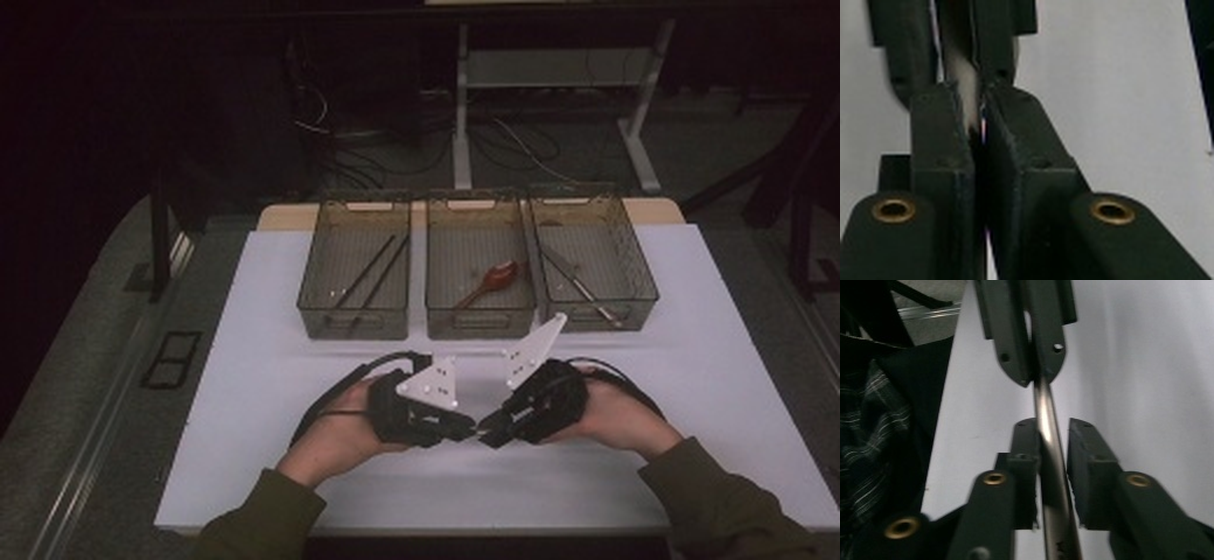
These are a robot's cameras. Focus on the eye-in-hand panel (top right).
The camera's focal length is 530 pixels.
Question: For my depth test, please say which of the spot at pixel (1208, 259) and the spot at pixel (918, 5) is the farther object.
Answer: The spot at pixel (1208, 259) is the farther one.

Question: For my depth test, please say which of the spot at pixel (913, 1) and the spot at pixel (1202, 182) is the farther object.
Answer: The spot at pixel (1202, 182) is the farther one.

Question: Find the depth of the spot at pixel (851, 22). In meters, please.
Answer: Close to 0.196 metres.

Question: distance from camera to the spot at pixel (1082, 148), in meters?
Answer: Around 0.191 metres.

